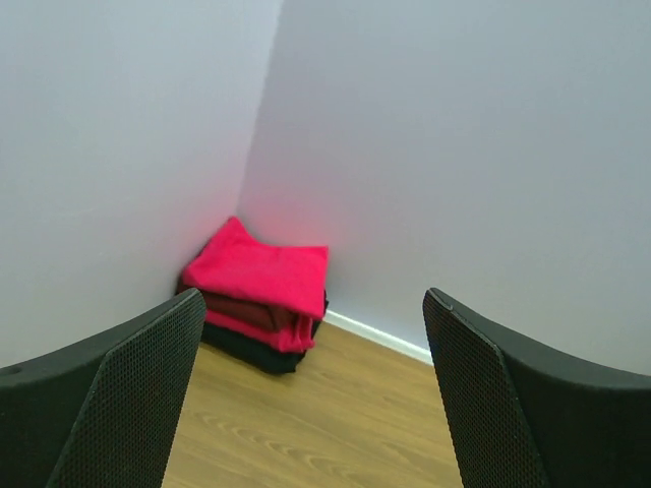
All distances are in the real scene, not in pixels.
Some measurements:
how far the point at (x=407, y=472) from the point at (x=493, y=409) 605 mm.
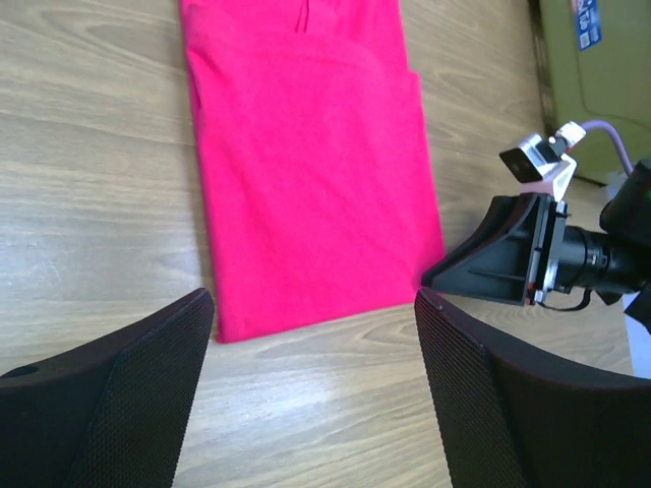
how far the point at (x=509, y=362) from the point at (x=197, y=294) 100 mm.
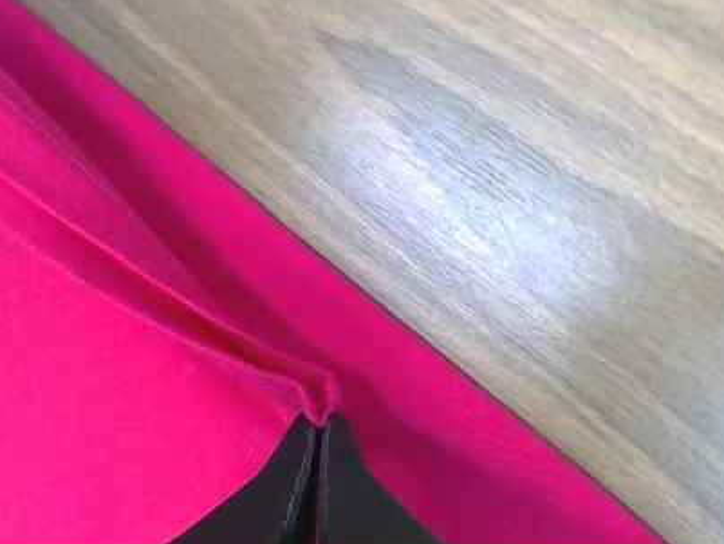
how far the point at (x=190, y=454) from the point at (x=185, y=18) 114 mm.
